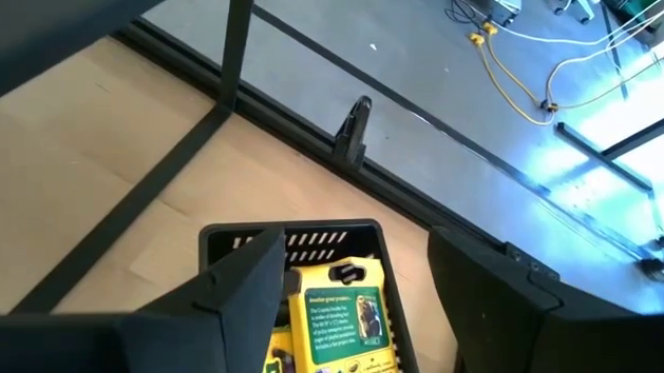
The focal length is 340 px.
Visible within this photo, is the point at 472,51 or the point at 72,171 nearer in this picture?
the point at 72,171

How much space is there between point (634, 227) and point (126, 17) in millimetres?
2688

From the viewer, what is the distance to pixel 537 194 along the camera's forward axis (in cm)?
182.7

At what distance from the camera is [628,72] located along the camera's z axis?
122.79 inches

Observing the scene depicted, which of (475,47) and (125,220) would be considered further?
(475,47)

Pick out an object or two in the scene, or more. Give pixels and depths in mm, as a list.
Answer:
- black tray (220, 240): 189 mm
- black basket (293, 240): 215 mm

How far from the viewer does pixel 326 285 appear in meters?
0.18

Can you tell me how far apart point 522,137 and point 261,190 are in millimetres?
2133

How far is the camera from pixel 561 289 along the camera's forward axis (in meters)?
0.07

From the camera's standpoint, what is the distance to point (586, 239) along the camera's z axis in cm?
180.5

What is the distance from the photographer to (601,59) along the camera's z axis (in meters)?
3.05

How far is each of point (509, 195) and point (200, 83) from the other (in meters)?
1.77

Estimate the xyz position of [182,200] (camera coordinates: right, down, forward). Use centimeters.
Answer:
(-10.5, 1.0, 24.0)

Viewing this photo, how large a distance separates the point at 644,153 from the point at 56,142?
331.8 cm

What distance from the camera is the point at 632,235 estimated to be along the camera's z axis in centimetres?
197.8

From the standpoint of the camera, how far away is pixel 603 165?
222.7 centimetres

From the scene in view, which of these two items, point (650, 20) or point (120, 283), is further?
point (650, 20)

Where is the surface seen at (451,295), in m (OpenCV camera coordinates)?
(0.032, 0.029, 0.092)
